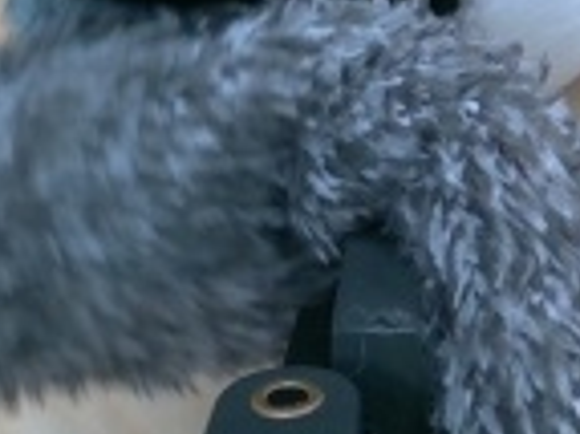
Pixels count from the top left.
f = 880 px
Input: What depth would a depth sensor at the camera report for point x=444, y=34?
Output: Approx. 9.2 cm
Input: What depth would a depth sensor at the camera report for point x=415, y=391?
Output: Approx. 7.6 cm
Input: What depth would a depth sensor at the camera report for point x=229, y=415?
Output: Approx. 7.1 cm
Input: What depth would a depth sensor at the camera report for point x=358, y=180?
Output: Approx. 9.3 cm
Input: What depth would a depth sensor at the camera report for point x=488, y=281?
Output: Approx. 7.7 cm
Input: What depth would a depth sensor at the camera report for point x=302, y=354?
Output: Approx. 8.5 cm
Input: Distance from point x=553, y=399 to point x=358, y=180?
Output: Approx. 3.2 cm
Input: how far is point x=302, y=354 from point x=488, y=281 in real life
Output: Approx. 2.0 cm
